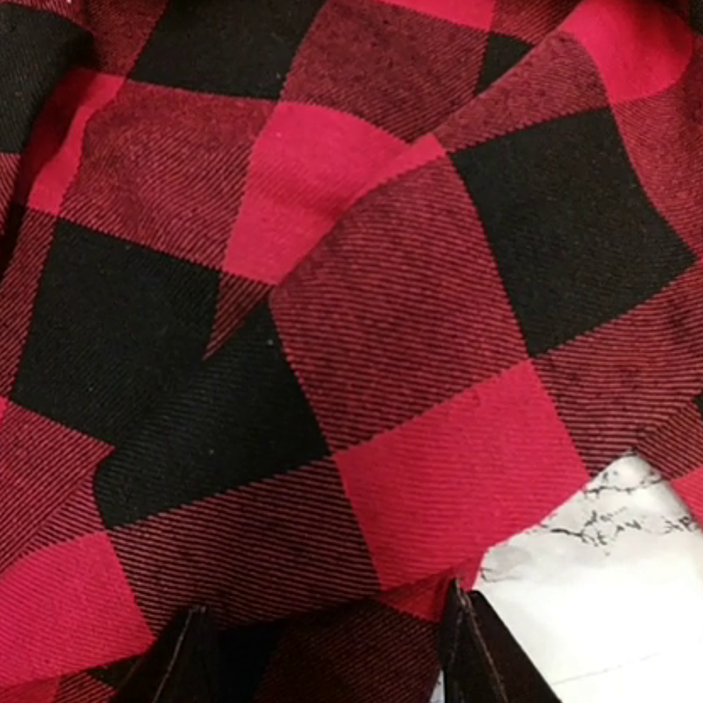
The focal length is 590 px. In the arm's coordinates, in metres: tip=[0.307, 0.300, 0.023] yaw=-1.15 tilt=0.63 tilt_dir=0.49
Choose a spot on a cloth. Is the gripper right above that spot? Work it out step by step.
Cloth: pixel (243, 292)
Where the gripper would land: (313, 633)
Error right in the picture ≈ -0.012 m
Error up in the picture ≈ 0.062 m
Picture right, in the arm's axes = (cos(yaw), sin(yaw)) = (cos(-1.15), sin(-1.15)) = (0.408, -0.913)
Picture up, in the arm's axes = (-sin(yaw), cos(yaw)) = (0.913, 0.408)
Move = error right * picture right + error up * picture up = -0.012 * (0.408, -0.913) + 0.062 * (0.913, 0.408) = (0.052, 0.036) m
Goal = tip + move = (0.307, 0.300) + (0.052, 0.036) = (0.359, 0.336) m
Length of the move = sqrt(0.052^2 + 0.036^2) = 0.063 m
Lined up (within 0.02 m)? 0.063 >= 0.02, so no
